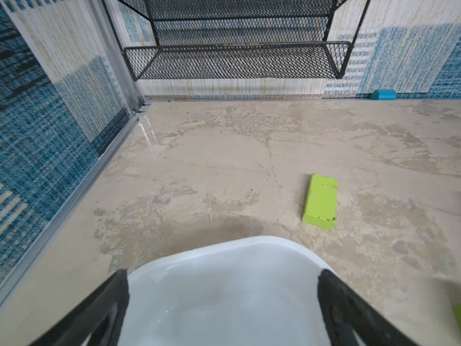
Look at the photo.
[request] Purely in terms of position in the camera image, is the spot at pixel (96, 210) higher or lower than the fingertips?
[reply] higher
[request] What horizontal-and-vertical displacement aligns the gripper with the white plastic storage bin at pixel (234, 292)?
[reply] right 0.9 centimetres / down 7.5 centimetres
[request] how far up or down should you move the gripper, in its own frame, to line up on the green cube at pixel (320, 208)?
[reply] down 4.0 centimetres
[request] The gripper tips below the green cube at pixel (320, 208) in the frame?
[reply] yes
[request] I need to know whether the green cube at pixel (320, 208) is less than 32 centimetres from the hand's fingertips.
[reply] yes
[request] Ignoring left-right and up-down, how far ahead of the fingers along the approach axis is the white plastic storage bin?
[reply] 4.0 centimetres
